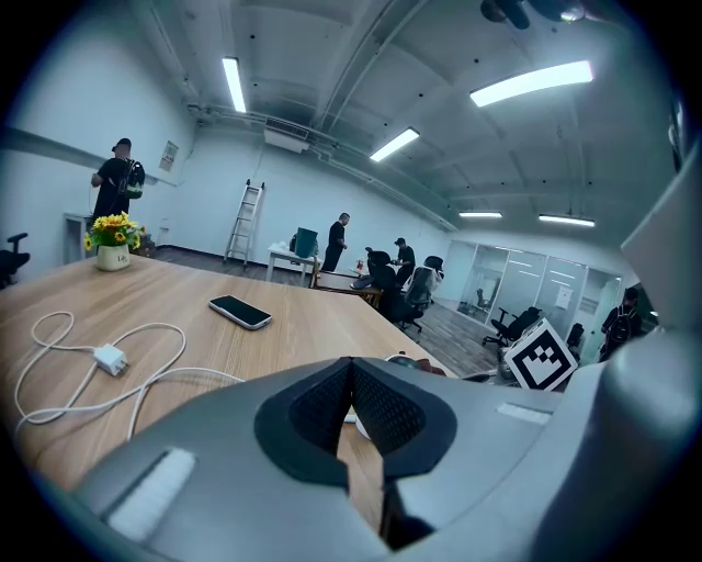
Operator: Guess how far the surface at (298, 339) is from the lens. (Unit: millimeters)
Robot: Estimated at 349 mm.
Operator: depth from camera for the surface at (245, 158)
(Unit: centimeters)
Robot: Estimated at 288.6 cm.
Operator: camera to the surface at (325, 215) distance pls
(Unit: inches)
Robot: 152.7 in.
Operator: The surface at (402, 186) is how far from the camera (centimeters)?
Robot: 415.7 cm.
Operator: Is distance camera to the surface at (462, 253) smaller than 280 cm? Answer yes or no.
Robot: No
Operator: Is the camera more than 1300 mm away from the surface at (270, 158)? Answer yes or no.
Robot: Yes
